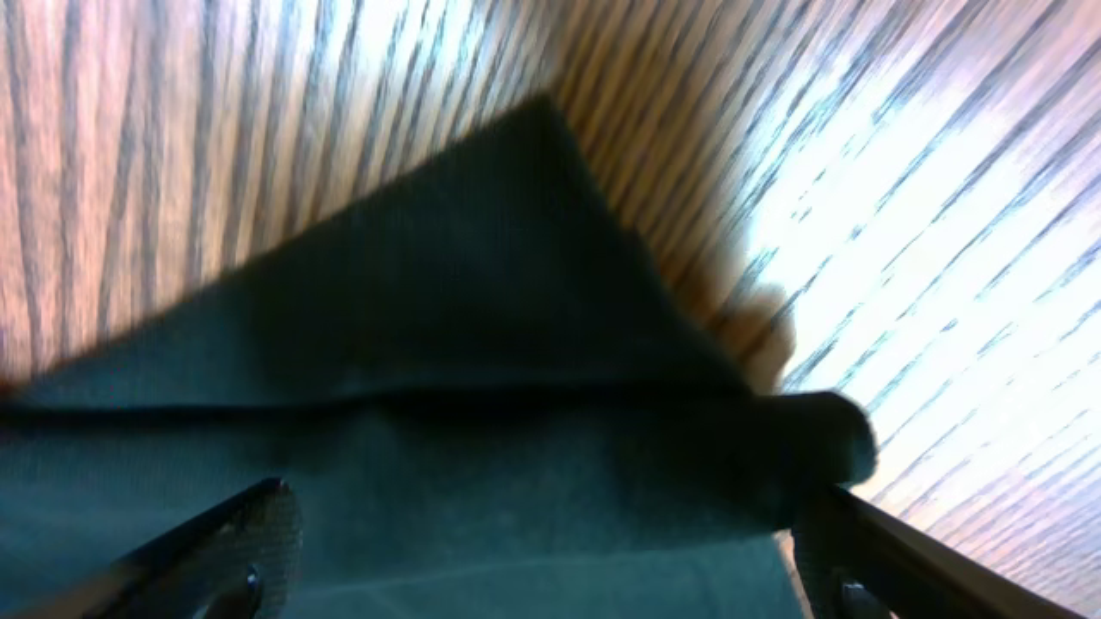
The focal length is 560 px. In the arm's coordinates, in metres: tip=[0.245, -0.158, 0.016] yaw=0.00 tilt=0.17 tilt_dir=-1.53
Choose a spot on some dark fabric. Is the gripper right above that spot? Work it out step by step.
Dark fabric: at (449, 367)
Going straight down, the gripper lands at: (544, 483)
Gap right in the picture ≈ -0.018 m
Gap up in the picture ≈ 0.015 m
Picture right, in the arm's axes = (cos(yaw), sin(yaw)) = (cos(0.00), sin(0.00)) = (1.000, 0.000)
Picture up, in the arm's axes = (-sin(yaw), cos(yaw)) = (0.000, 1.000)
Move = gap right × picture right + gap up × picture up = -0.018 × (1.000, 0.000) + 0.015 × (0.000, 1.000) = (-0.018, 0.015) m
New position = tip + move = (0.245, -0.158) + (-0.018, 0.015) = (0.227, -0.143) m
Length of the move = √((-0.018)² + 0.015²) = 0.023 m
Lined up (within 0.02 m)? 0.023 ≥ 0.02, so no
